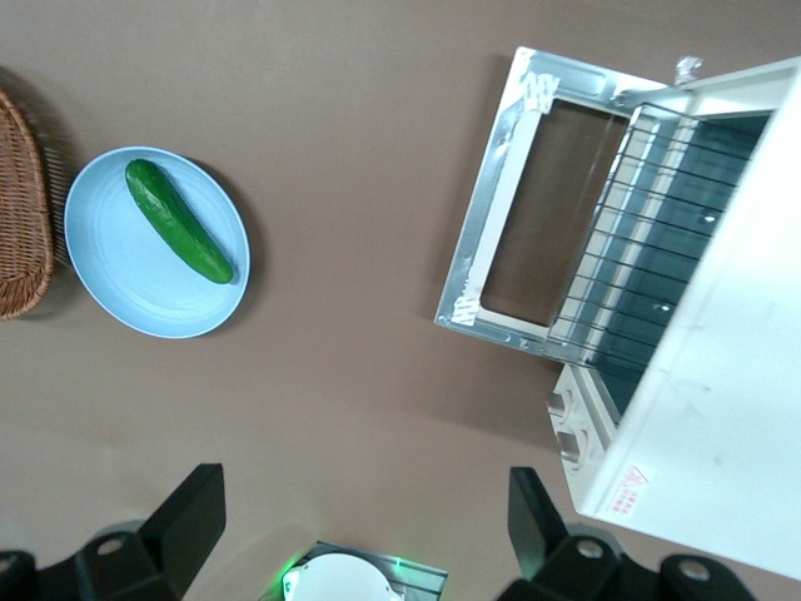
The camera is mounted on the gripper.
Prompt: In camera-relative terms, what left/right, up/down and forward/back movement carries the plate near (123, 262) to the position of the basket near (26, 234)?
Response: Left 11.8 cm, up 3.4 cm, back 0.2 cm

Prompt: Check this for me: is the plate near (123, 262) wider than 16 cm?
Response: Yes

